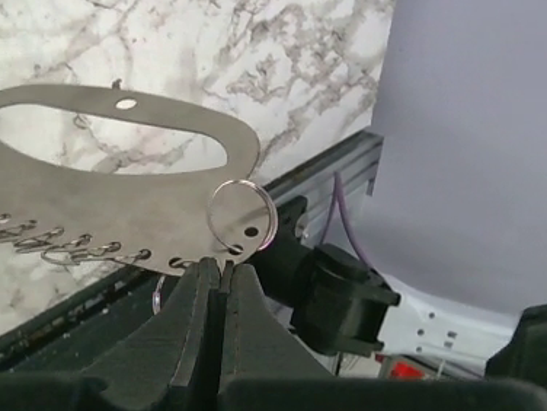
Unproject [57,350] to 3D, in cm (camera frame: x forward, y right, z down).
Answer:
(39.6, -15.3, 10.2)

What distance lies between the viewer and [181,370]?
0.254ft

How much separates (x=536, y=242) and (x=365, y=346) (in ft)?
1.15

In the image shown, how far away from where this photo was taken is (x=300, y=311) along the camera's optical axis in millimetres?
533

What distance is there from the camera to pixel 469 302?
0.82 metres

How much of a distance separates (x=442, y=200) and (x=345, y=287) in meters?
0.34

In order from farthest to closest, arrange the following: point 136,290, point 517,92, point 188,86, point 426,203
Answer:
1. point 426,203
2. point 517,92
3. point 136,290
4. point 188,86

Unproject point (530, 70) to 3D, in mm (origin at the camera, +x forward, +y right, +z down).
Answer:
(673, 298, -157)

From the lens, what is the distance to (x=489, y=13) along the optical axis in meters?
0.67

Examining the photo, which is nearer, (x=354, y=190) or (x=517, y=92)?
(x=517, y=92)

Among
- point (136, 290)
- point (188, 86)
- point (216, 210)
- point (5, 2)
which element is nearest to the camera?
point (216, 210)

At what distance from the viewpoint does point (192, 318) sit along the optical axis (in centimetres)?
10.0

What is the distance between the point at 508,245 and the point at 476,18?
294 mm

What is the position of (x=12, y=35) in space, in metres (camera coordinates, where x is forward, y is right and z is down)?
(0.279, -0.131, -0.085)

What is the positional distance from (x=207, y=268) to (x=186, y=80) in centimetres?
29.8

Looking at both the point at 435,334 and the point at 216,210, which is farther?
the point at 435,334

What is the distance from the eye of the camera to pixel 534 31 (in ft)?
2.15

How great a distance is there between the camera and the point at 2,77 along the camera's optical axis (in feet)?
0.93

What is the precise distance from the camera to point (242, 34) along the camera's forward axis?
0.45 m

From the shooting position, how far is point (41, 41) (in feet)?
0.97

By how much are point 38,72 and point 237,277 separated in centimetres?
22.7

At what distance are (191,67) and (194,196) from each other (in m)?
0.25

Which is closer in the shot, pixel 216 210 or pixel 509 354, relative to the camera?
pixel 216 210
